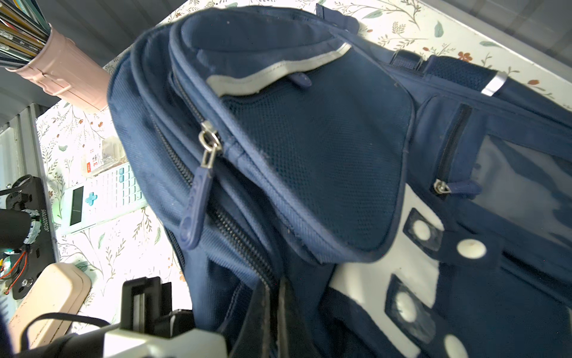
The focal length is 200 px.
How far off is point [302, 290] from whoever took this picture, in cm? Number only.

11.2

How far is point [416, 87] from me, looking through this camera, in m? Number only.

0.261

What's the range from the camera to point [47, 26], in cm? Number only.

31.6

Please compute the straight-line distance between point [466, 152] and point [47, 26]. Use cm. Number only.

61.1

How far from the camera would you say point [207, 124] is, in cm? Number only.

9.0

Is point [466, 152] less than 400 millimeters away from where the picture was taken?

yes

